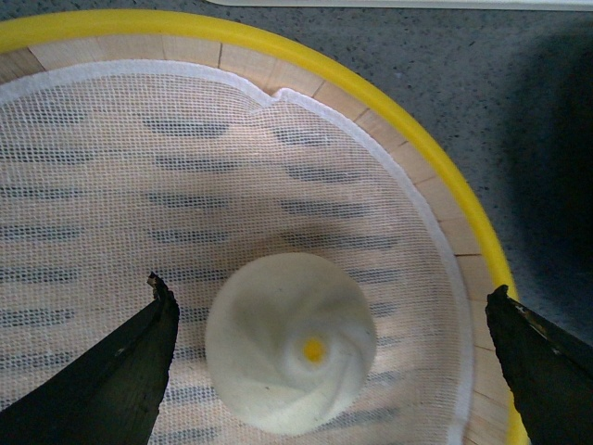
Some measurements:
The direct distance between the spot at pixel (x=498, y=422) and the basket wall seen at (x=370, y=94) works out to 12.0 centimeters.
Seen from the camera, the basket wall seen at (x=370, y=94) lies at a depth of 12.2 centimeters.
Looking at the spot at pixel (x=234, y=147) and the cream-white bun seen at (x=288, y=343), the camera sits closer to the cream-white bun seen at (x=288, y=343).
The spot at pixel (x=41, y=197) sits 11.8 centimeters from the camera.
